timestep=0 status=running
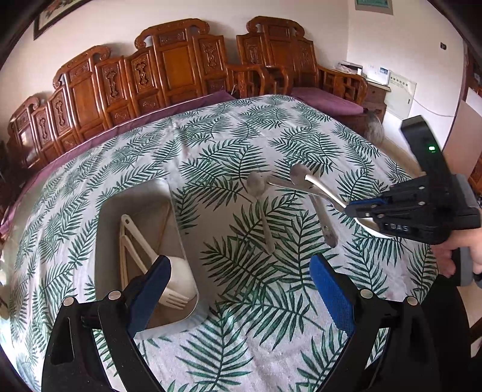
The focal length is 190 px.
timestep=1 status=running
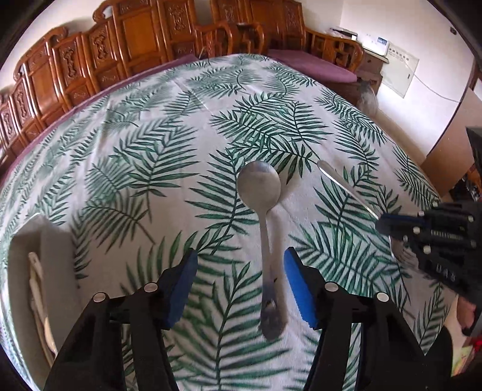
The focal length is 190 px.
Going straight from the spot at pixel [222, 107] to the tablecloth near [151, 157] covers 142mm.
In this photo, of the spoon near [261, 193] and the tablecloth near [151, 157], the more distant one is the tablecloth.
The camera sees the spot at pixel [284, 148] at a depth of 220mm.
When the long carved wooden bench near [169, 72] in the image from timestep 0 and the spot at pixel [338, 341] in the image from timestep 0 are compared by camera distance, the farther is the long carved wooden bench near [169, 72] in the image from timestep 0.
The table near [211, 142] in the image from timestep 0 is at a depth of 425mm.
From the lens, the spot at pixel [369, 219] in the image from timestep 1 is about 169mm away.
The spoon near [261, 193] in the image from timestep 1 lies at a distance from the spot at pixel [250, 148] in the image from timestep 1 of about 73mm.
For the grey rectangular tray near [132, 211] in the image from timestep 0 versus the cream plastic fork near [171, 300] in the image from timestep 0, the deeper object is the grey rectangular tray.
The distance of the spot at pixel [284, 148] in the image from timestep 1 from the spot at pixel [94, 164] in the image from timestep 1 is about 277mm.
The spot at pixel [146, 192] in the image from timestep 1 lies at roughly 187mm from the camera.
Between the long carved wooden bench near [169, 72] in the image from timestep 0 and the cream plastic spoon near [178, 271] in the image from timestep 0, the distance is 1281mm.
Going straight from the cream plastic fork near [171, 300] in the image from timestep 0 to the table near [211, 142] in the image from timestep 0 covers 358mm.
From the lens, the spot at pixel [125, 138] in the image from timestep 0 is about 512mm away.
